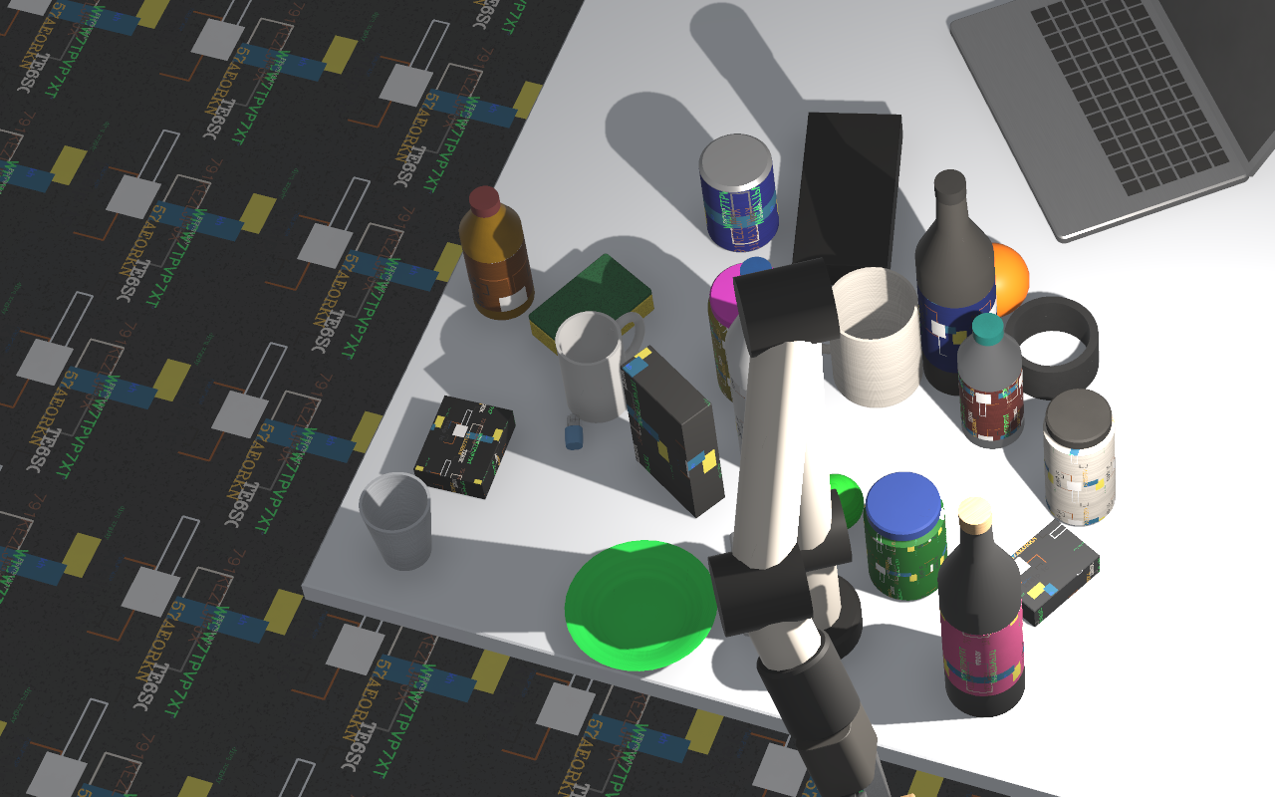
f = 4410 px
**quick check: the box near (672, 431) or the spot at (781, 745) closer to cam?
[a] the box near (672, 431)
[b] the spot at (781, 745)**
[a]

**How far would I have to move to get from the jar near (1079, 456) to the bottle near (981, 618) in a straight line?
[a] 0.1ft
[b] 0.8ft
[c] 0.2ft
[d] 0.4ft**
[b]

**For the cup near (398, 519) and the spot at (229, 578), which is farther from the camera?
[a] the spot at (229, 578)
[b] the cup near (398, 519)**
[a]

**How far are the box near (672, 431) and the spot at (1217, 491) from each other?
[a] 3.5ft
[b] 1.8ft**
[b]

